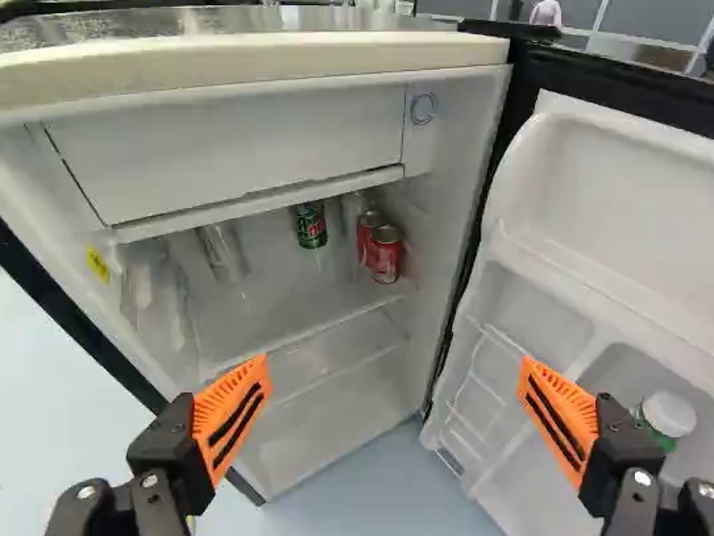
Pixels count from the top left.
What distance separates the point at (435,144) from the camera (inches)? 17.2 inches
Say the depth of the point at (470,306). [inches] 15.7 inches
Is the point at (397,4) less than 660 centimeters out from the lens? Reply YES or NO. YES
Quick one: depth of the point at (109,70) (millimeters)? 200 millimeters
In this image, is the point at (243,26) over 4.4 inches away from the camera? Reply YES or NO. YES
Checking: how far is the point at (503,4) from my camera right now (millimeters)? 2578 millimeters
